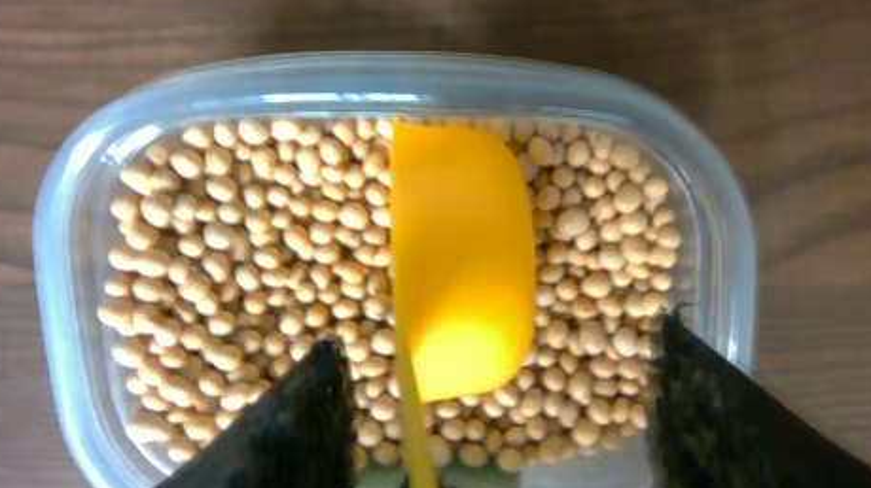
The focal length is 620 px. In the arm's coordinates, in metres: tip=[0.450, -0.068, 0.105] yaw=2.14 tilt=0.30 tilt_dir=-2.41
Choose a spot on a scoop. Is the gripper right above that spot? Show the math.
Scoop: pixel (459, 193)
Going straight down, the gripper lands at: (490, 304)
Offset right in the image ≈ -0.007 m
Offset up in the image ≈ 0.022 m
Image right, in the arm's axes = (cos(yaw), sin(yaw)) = (cos(2.14), sin(2.14)) = (-0.539, 0.842)
Image up, in the arm's axes = (-sin(yaw), cos(yaw)) = (-0.842, -0.539)
Move = offset right × image right + offset up × image up = -0.007 × (-0.539, 0.842) + 0.022 × (-0.842, -0.539) = (-0.015, -0.018) m
Target = tip + move = (0.450, -0.068) + (-0.015, -0.018) = (0.435, -0.086) m
Distance to move = √((-0.015)² + (-0.018)²) = 0.023 m
Lined up (within 0.02 m)? 0.023 ≥ 0.02, so no
